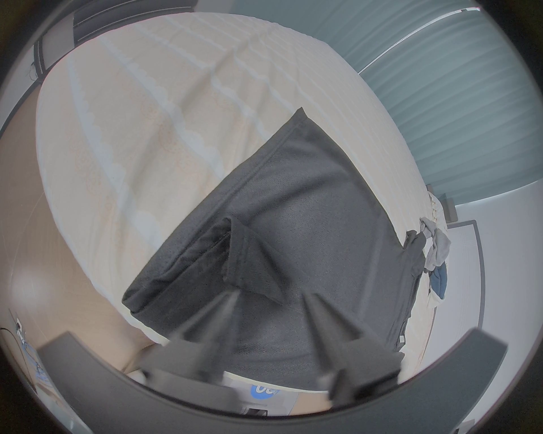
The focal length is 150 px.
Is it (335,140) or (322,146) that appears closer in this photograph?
(322,146)

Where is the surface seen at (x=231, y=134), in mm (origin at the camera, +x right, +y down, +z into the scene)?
(-39, -83, 133)

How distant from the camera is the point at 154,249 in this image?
0.287ft

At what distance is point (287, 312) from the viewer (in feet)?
0.304

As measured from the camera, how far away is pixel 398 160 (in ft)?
1.430

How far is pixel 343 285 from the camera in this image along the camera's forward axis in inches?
6.31

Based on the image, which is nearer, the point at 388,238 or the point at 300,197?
the point at 300,197

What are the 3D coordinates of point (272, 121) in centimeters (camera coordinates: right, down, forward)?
(0.3, -11.9, 16.2)

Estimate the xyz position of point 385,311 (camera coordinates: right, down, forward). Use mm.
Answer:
(220, 181, 206)

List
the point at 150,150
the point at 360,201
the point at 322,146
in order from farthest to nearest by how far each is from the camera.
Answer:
1. the point at 360,201
2. the point at 322,146
3. the point at 150,150

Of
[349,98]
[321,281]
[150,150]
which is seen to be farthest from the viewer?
[349,98]

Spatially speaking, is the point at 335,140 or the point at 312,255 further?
the point at 335,140

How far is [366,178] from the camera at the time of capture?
24.4cm

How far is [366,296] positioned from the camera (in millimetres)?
182

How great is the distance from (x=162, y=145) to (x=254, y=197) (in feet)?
0.306

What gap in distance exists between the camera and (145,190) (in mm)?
90

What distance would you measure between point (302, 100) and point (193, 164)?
0.702 ft

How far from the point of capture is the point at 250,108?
150 millimetres

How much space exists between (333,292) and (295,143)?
0.181 m

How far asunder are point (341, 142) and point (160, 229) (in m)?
0.286

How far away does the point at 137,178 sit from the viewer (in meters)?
0.087

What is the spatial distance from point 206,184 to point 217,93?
0.391 feet

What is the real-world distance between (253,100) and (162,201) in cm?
15.9
